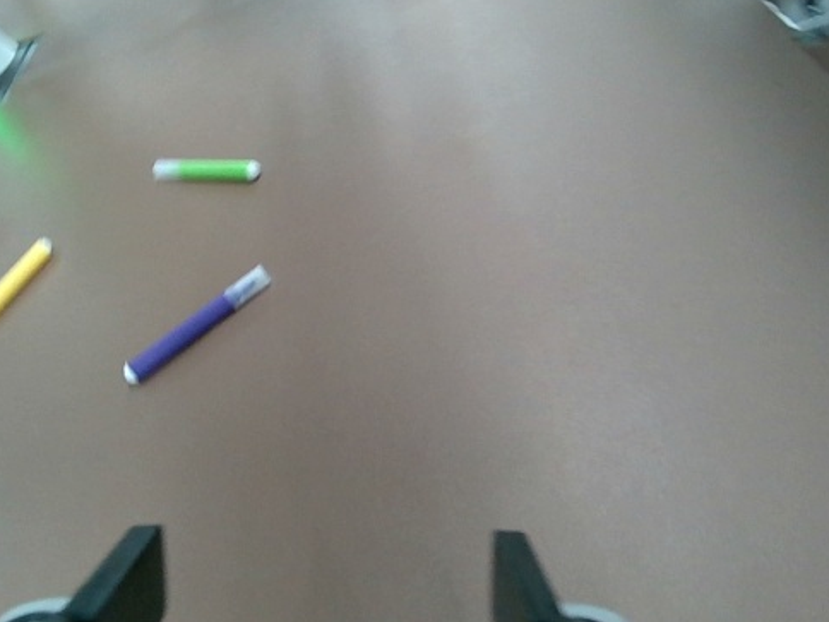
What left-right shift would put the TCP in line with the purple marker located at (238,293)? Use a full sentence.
To be in line with the purple marker located at (238,293), the fingertips should slide 9.4 centimeters left.
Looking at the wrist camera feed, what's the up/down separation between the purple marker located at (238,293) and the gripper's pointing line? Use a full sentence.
The vertical component of the purple marker located at (238,293)'s offset from the gripper axis, in the wrist image, is 3.3 centimeters up.
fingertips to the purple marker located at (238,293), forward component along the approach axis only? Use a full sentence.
The gripper's remaining advance to be level with the purple marker located at (238,293) is 36.2 centimeters.
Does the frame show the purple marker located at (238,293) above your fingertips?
Yes.
